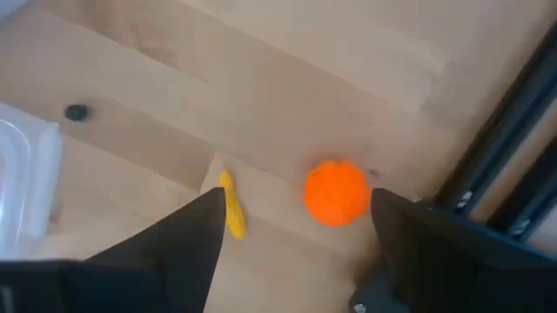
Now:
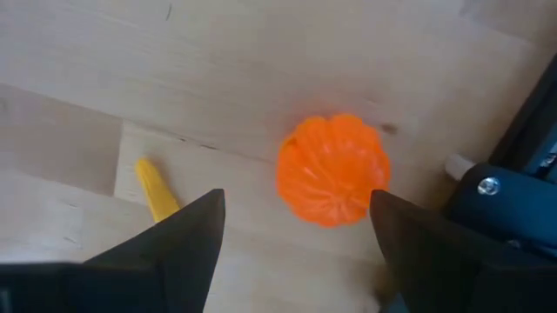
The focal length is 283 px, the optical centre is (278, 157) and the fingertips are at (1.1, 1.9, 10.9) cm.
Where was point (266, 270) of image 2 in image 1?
[284, 256]
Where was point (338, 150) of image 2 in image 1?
[341, 182]
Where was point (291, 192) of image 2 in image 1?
[311, 203]
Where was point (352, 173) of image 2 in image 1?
[348, 196]
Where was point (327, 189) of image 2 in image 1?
[333, 204]
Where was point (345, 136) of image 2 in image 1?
[346, 174]
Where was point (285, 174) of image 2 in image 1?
[309, 192]
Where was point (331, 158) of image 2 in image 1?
[337, 186]
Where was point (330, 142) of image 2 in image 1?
[337, 177]
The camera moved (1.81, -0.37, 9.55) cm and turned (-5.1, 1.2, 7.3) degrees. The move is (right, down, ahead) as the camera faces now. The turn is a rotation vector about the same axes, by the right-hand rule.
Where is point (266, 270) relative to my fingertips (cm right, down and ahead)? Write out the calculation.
In image 1: (284, 256)
Lens distortion: small
Without the rotation = (284, 256) rotated by (5.1, -1.2, -7.3) degrees = (289, 227)
Disparity in y = 227 - 270 = -43 px
Pixels from centre = 227 - 157 = 70 px
Depth = (focal length * move down - pixels from centre * move ahead) / disparity = (283 * (-0.37) - 70 * 9.55) / (-43) = (-104.71 - 668.5) / (-43) = -773.21 / (-43) = 18.0 cm
Right of the camera = (x - centre x) * depth / focal length = (266 - 278) * 18.0 / 283 = -0.8 cm
Down from the camera = (y - centre y) * depth / focal length = (270 - 157) * 18.0 / 283 = 7.2 cm
Offset = (right, down, depth) - fingertips = (-0.8, 7.2, 18.0) - (1.1, 1.9, 10.9) = (-1.9, 5.3, 7.1) cm
Between the fingers? no
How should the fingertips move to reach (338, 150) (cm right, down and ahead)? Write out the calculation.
In image 1: (341, 182)
Lens distortion: small
Without the rotation = (341, 182) rotated by (5.1, -1.2, -7.3) degrees = (336, 149)
Disparity in x = 336 - 338 = -2 px, too small to triangulate
Estimated depth: about 11.9 cm
Right of the camera = (x - centre x) * depth / focal length = (338 - 278) * 11.9 / 283 = 2.5 cm
Down from the camera = (y - centre y) * depth / focal length = (150 - 157) * 11.9 / 283 = -0.3 cm
Offset = (right, down, depth) - fingertips = (2.5, -0.3, 11.9) - (1.1, 1.9, 10.9) = (1.4, -2.2, 1.0) cm
Between the fingers? no
